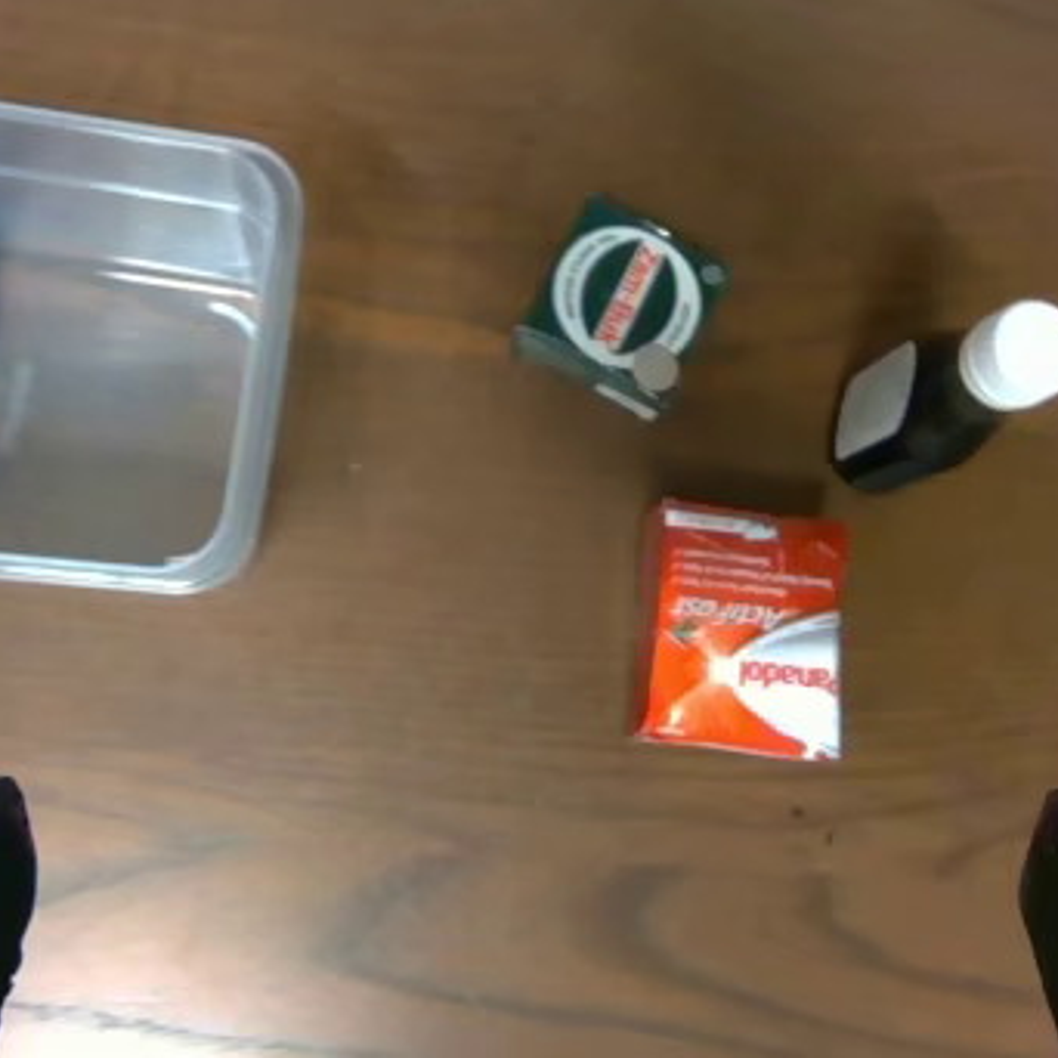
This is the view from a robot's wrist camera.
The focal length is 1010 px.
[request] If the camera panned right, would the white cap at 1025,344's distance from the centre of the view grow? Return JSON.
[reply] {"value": "no"}
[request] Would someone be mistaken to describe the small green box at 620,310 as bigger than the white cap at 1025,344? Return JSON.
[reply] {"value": "no"}
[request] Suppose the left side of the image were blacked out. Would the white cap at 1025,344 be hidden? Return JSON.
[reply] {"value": "no"}
